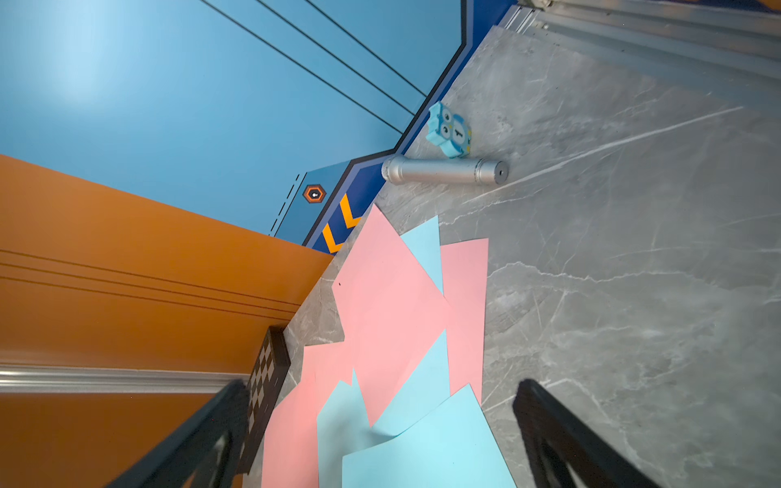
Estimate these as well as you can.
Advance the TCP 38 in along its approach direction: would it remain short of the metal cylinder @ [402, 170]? no
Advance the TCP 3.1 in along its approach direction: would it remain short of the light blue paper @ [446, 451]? yes
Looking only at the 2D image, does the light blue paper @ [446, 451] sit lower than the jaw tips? Yes.
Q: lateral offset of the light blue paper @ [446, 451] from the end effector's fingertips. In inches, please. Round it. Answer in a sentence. The lateral move that lines the hand up with the light blue paper @ [446, 451] is 3 in to the right.
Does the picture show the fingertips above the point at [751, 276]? No.
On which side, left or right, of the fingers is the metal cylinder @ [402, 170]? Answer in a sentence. Horizontally, the metal cylinder @ [402, 170] is offset from the gripper to the right.
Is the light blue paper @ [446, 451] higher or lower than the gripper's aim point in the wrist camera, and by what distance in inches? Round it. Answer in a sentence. In the end effector frame, the vertical misalignment between the approach axis and the light blue paper @ [446, 451] is 9 in down.
